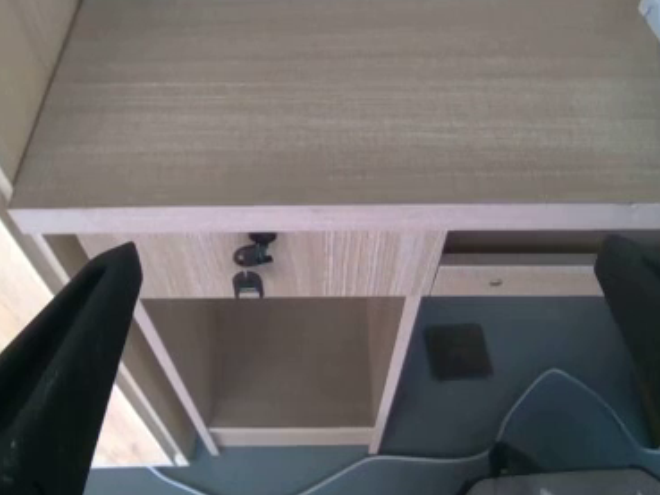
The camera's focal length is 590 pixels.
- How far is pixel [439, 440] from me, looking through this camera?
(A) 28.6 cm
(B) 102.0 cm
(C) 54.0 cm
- (B) 102.0 cm
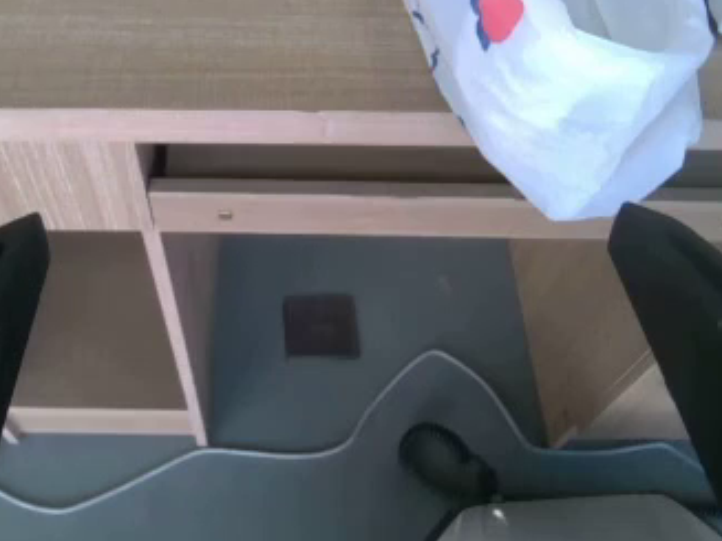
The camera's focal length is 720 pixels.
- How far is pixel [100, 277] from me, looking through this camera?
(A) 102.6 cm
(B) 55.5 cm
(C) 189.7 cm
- (A) 102.6 cm
